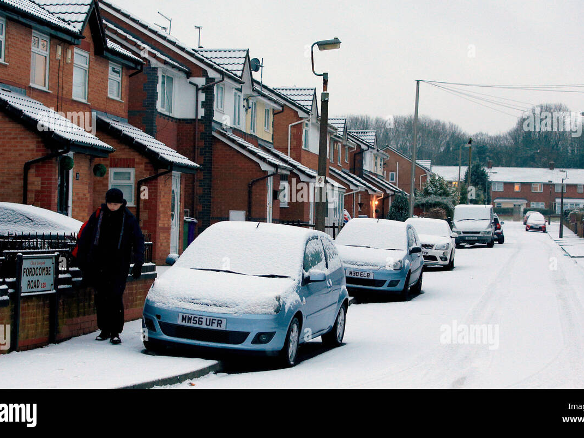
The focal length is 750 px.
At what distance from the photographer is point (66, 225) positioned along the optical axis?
39.2ft

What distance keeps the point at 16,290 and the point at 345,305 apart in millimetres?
4670

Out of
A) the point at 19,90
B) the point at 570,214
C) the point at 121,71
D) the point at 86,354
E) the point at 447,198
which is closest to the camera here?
the point at 86,354

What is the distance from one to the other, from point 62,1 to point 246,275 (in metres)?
14.6

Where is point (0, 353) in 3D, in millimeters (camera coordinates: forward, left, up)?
(7863, 3044, -1400)

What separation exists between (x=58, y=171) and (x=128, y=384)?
36.8 ft

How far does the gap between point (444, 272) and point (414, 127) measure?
12758 mm

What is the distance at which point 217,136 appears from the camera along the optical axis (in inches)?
1104

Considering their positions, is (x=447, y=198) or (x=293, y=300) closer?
(x=293, y=300)

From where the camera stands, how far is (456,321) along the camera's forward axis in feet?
42.5

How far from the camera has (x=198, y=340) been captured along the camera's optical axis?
26.8ft

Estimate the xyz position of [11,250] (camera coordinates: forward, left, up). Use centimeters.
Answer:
(913, 340, -38)

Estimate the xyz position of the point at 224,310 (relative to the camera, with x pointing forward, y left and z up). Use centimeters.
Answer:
(809, 73, -98)

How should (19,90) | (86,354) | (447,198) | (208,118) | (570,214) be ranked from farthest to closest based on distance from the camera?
(570,214) > (447,198) > (208,118) > (19,90) > (86,354)

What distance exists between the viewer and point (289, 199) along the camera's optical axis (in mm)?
34042

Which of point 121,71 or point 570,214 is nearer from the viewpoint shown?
point 121,71

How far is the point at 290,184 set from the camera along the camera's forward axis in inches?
1334

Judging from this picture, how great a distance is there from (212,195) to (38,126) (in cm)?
1328

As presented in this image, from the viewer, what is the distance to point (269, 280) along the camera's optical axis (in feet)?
28.1

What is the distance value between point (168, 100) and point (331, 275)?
59.4ft

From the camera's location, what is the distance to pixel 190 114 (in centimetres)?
2764

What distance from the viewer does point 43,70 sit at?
723 inches

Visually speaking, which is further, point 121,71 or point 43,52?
point 121,71
